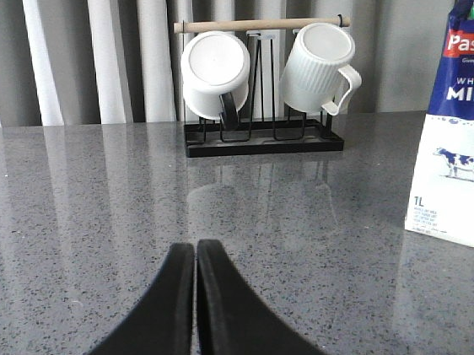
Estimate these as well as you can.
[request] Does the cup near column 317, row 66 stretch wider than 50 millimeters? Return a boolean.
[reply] true
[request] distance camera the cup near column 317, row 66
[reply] 530 millimeters
